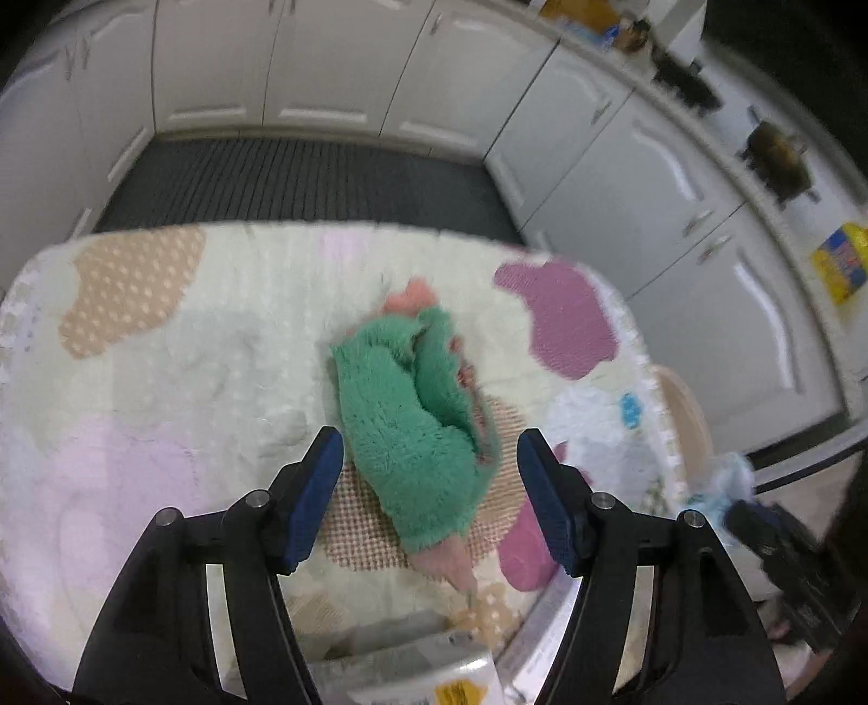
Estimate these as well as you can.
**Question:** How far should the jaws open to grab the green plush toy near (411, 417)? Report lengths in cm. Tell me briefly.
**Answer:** About 6.0 cm across.

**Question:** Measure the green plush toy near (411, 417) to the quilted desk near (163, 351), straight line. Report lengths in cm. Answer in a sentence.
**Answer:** I'd say 13.9 cm.

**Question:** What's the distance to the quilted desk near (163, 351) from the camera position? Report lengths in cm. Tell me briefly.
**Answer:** About 13.8 cm from the camera.

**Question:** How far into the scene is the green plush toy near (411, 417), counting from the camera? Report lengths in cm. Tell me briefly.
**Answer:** About 13.5 cm.

